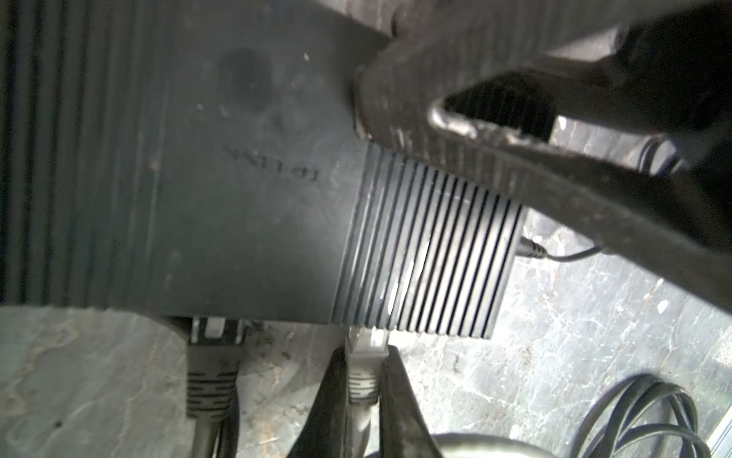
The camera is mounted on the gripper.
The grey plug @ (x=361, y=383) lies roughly 0.020 m from the fingertips.
